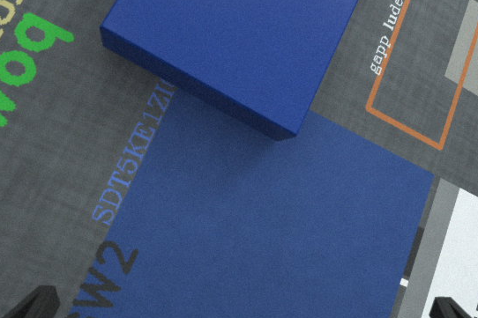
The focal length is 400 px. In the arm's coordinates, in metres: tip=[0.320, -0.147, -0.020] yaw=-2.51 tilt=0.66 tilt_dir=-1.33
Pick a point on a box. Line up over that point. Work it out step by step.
Box: at (244, 13)
Going straight down, the gripper lands at: (211, 264)
Error right in the image: about 0.004 m
Error up in the image: about 0.096 m
Image right, in the arm's axes = (cos(yaw), sin(yaw)) = (cos(-2.51), sin(-2.51)) = (-0.807, -0.590)
Image up, in the arm's axes = (-sin(yaw), cos(yaw)) = (0.590, -0.807)
Move = error right * image right + error up * image up = 0.004 * (-0.807, -0.590) + 0.096 * (0.590, -0.807) = (0.053, -0.080) m
New position = tip + move = (0.320, -0.147) + (0.053, -0.080) = (0.373, -0.227) m
Length of the move = sqrt(0.053^2 + (-0.080)^2) = 0.096 m
Lined up before moving (within 0.02 m)? 0.096 >= 0.02, so no
